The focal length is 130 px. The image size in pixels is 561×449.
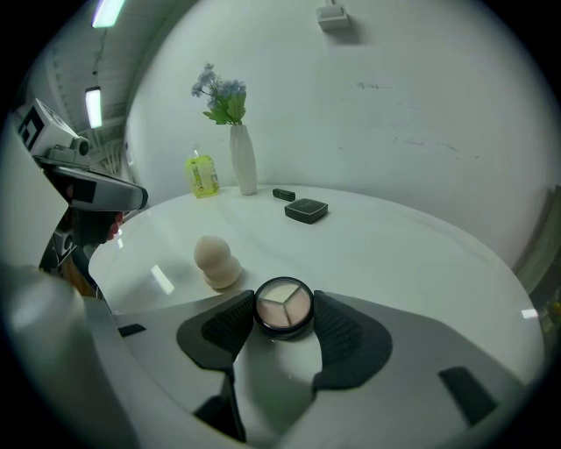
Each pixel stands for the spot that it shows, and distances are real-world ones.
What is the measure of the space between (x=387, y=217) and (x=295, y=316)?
26.2cm

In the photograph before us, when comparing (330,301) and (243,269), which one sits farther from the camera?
(243,269)

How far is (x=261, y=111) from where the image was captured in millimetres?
391

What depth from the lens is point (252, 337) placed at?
86mm

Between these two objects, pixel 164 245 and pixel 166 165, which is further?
pixel 166 165

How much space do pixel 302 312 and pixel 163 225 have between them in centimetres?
40.0

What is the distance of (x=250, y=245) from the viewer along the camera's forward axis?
0.635 feet

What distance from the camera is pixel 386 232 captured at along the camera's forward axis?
18.9 cm

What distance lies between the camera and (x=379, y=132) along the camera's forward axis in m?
0.278

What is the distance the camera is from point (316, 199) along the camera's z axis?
0.336m

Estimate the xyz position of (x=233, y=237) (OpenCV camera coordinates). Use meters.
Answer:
(-0.086, 0.018, 0.215)

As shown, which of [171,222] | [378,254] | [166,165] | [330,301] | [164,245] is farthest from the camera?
[166,165]

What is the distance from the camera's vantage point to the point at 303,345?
79 mm

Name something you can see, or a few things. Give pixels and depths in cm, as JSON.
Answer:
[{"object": "round black compact", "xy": [283, 306], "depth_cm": 9.4}, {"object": "small black lipstick case", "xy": [283, 193], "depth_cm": 34.3}, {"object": "square black compact", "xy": [306, 209], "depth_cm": 23.9}, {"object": "beige makeup sponge", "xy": [216, 262], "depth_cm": 10.9}]

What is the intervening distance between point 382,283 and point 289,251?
0.383 ft

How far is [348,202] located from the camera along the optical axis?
309 mm

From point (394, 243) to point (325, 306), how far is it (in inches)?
6.53

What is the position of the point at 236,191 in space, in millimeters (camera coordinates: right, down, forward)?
(-185, -132, 481)
